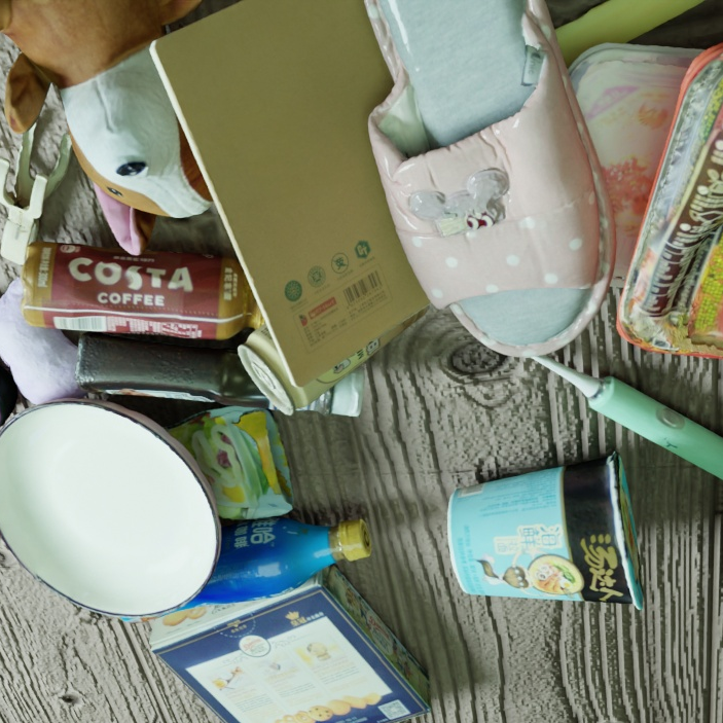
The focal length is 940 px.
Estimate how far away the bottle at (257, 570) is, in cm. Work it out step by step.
Edges: (168, 612), (366, 527)
Physical span ~ 17.4 cm
Apparent span = sqrt((366 - 168)**2 + (612 - 527)**2) = 215 px
Distance from the camera = focal length * physical span / apparent span = 940 * 17.4 / 215 = 76.1 cm
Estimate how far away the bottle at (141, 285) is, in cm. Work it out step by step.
Edges: (22, 285), (255, 301)
Physical span ~ 15.6 cm
Apparent span = sqrt((255 - 22)**2 + (301 - 285)**2) = 234 px
Distance from the camera = focal length * physical span / apparent span = 940 * 15.6 / 234 = 62.7 cm
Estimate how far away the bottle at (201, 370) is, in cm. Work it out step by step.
Edges: (77, 359), (363, 386)
Physical span ~ 20.0 cm
Apparent span = sqrt((363 - 77)**2 + (386 - 359)**2) = 287 px
Distance from the camera = focal length * physical span / apparent span = 940 * 20.0 / 287 = 65.5 cm
